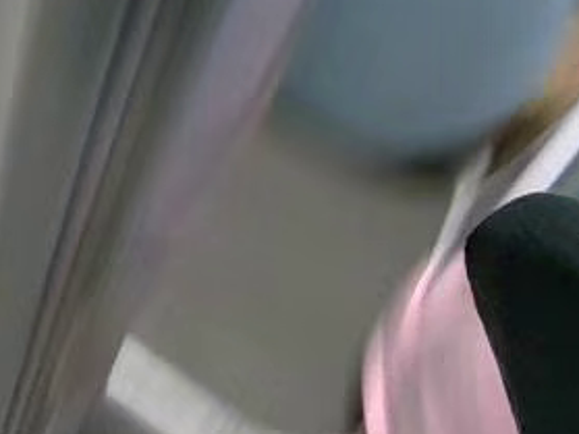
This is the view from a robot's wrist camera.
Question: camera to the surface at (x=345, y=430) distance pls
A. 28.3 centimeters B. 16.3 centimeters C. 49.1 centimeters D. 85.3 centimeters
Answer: C.

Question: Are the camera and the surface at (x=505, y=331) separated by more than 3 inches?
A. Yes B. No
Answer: A.

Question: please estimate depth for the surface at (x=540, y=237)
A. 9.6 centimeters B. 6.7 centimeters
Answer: A.

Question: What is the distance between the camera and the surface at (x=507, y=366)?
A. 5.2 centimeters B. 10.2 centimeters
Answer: B.

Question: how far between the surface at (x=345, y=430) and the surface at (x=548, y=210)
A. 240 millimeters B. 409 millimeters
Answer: B.

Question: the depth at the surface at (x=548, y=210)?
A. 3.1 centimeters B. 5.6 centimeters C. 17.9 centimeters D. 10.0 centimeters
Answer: D.

